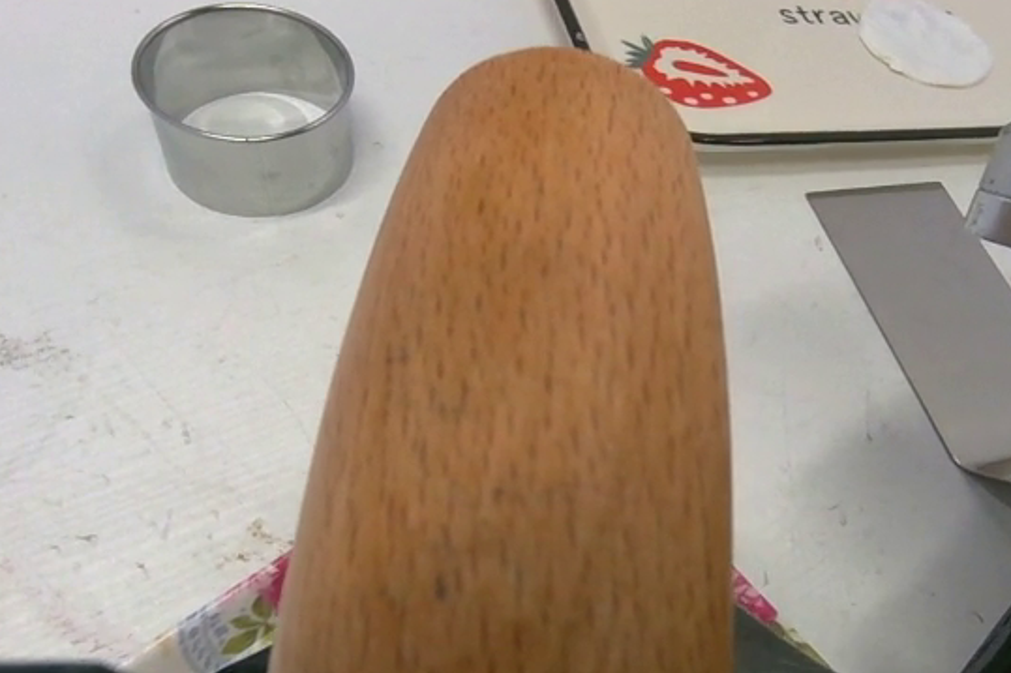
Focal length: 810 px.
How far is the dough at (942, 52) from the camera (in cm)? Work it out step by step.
Real size ≈ 7.1 cm
Opposite edges: (862, 12), (986, 74)
Apparent size = √((986 - 862)² + (74 - 12)²) = 139 px
Distance = focal length × real size / apparent size = 810 × 7.1 / 139 = 41.4 cm
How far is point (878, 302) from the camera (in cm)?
32.1
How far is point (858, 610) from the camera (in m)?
0.253
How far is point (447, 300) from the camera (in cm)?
6.8
